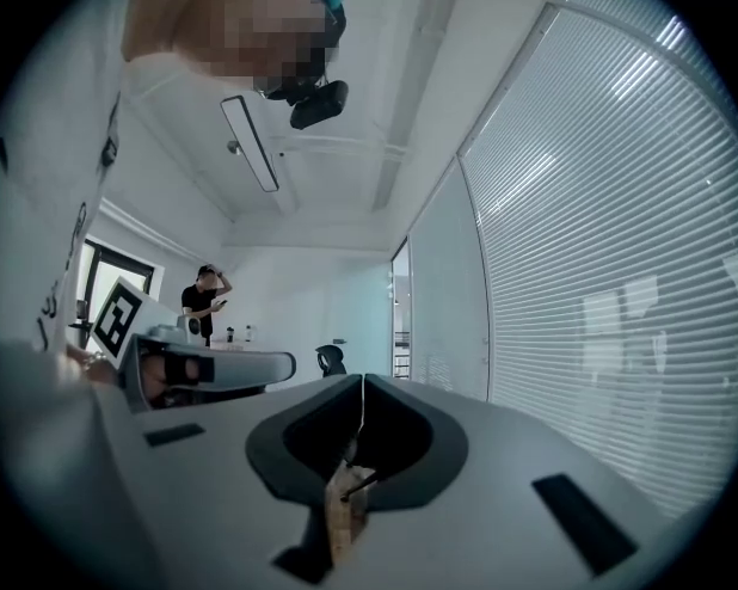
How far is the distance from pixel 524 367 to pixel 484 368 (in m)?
0.255

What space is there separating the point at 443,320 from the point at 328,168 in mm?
2713

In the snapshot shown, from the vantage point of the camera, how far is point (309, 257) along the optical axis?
297.0cm

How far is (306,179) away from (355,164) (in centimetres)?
86.4

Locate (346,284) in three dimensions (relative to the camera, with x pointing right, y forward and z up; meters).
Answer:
(-0.363, 2.923, 0.167)

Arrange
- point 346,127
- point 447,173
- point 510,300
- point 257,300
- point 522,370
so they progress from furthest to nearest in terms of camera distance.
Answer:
1. point 257,300
2. point 346,127
3. point 447,173
4. point 510,300
5. point 522,370

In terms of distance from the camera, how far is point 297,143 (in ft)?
5.537

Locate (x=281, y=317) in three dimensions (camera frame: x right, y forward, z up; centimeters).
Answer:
(-139.7, 269.5, -35.9)

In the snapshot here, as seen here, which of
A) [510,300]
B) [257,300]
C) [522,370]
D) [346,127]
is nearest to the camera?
[522,370]

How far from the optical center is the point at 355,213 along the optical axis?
3276 millimetres

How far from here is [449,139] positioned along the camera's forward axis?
1010 mm

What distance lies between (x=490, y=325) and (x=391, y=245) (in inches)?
94.11

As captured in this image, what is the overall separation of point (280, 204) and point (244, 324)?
2.146 m

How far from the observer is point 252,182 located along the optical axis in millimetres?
2388

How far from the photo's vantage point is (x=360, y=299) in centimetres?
289.0

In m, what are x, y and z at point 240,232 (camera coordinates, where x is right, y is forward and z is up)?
(-2.497, 2.942, 1.202)

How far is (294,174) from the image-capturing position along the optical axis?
95.85 inches

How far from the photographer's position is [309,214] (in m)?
3.173

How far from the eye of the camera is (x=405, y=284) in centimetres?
312.3

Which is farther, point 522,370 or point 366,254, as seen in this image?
point 366,254

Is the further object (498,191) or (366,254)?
(366,254)

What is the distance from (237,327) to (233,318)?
0.178 m

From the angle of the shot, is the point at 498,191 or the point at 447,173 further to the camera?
the point at 447,173
